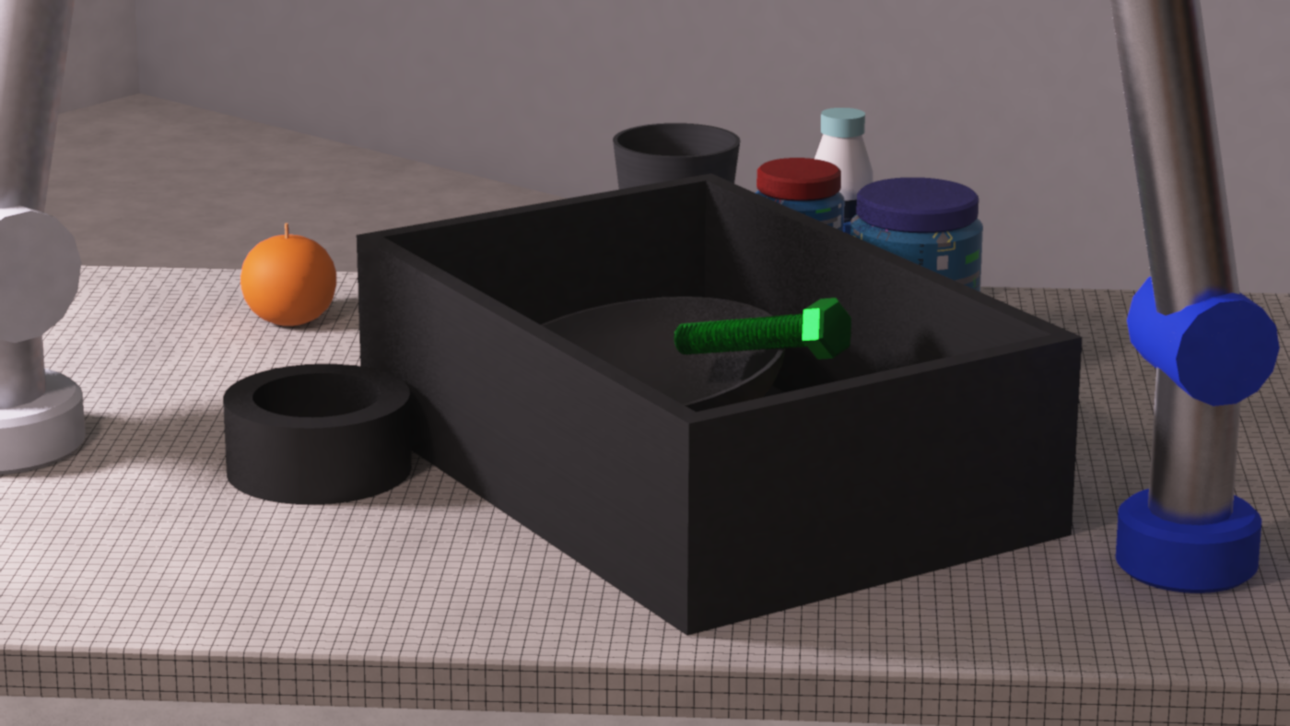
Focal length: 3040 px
Operator: Work out how much farther the spot at pixel (109, 290) lies from the camera than the spot at pixel (1071, 346) does. Reply in plain English.
Robot: Roughly 45 cm farther from the camera.
Operator: Given 380 cm, is the bolt at (772, 333) nearer the camera than that? Return a boolean.
Robot: True
Operator: distance camera the spot at pixel (245, 409)
Reply in plain English.
Robot: About 179 cm.
Operator: How much farther than the spot at pixel (450, 419) is the spot at pixel (791, 12) from the camera? Reply in plain English.
Robot: Looks like 299 cm.
Operator: depth from camera for the spot at pixel (191, 81)
Reply in plain English.
Robot: 576 cm from the camera.
Operator: What's the z-distance of the spot at pixel (1056, 243) from the camera? Reply in plain English.
Robot: Around 459 cm.
